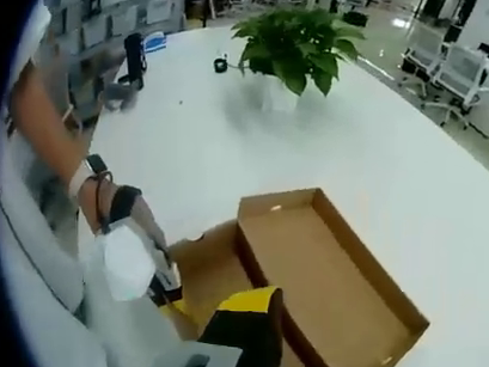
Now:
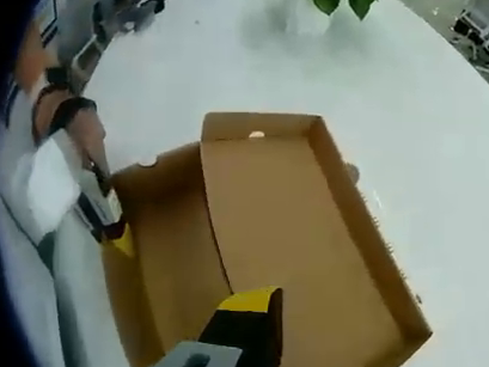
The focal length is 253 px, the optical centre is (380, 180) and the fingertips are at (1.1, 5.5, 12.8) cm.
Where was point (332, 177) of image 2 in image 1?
[338, 231]
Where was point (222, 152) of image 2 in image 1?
[256, 224]
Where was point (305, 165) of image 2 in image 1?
[316, 225]
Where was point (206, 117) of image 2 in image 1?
[241, 201]
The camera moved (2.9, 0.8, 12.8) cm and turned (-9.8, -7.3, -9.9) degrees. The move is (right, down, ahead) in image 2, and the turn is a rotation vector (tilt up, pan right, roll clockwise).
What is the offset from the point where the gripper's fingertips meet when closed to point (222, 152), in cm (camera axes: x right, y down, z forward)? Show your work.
Match in image 1: (256, 224)
Lens distortion: too large to triangulate
Depth ≈ 23.7 cm
Right of the camera ≈ -17.3 cm
Down from the camera ≈ -3.1 cm
Offset = (right, down, depth) - fingertips = (-17.3, -3.1, 23.7) - (1.1, 5.5, 12.8) = (-18.4, -8.6, 10.9) cm
Between the fingers? no
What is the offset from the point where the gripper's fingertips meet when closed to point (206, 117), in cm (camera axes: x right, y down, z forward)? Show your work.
Match in image 1: (241, 201)
Lens distortion: too large to triangulate
Depth ≈ 21.0 cm
Right of the camera ≈ -18.1 cm
Down from the camera ≈ -6.5 cm
Offset = (right, down, depth) - fingertips = (-18.1, -6.5, 21.0) - (1.1, 5.5, 12.8) = (-19.2, -12.0, 8.2) cm
Between the fingers? no
